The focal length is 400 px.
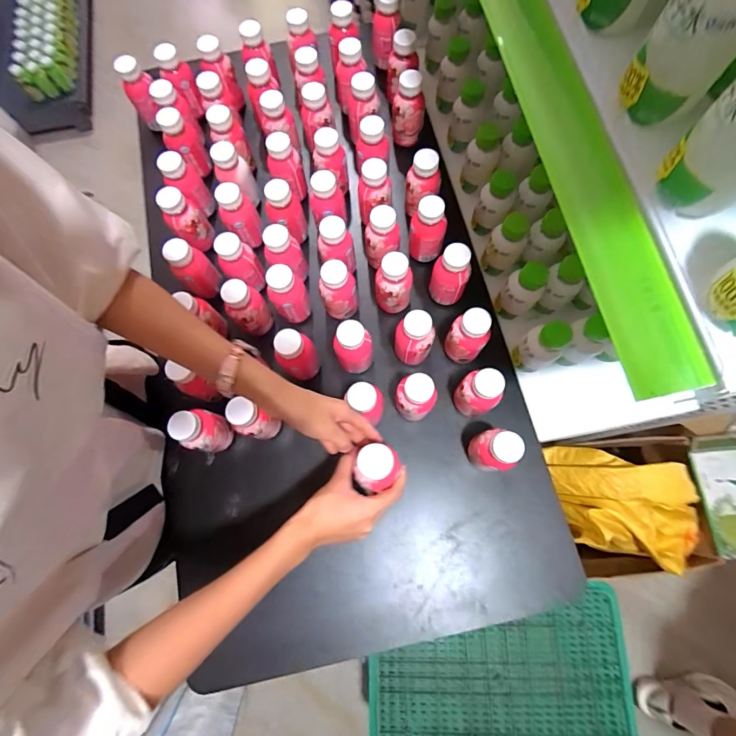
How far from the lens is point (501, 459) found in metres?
0.52

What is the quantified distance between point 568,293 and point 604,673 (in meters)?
0.94

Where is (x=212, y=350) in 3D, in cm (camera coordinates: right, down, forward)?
(-16.0, -1.8, 40.9)

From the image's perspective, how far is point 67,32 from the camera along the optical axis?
1820mm

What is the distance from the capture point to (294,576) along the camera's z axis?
620 millimetres

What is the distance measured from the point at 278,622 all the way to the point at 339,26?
3.445 ft

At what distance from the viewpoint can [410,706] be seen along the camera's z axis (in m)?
0.93

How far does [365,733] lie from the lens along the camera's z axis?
117.8 cm

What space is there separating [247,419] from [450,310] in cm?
39.4

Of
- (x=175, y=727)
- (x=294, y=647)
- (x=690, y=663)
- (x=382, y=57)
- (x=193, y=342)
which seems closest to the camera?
(x=193, y=342)

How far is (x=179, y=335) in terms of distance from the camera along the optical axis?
0.41 m

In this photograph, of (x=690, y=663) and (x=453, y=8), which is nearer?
(x=453, y=8)

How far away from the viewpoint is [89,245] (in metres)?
0.36

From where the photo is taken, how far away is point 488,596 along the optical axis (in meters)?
0.58

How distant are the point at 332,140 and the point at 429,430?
0.51m

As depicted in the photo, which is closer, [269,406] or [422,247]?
[269,406]

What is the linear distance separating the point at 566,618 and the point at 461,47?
49.72 inches

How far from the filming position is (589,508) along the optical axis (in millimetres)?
924

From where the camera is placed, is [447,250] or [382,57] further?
[382,57]

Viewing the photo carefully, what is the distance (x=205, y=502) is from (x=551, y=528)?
54.3 cm

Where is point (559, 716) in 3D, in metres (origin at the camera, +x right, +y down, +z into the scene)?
(0.447, 0.814, 0.927)

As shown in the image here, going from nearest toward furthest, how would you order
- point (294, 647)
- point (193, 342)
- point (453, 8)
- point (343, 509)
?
point (193, 342)
point (343, 509)
point (294, 647)
point (453, 8)

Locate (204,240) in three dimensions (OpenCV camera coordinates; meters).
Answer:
(-0.299, -0.232, 0.726)
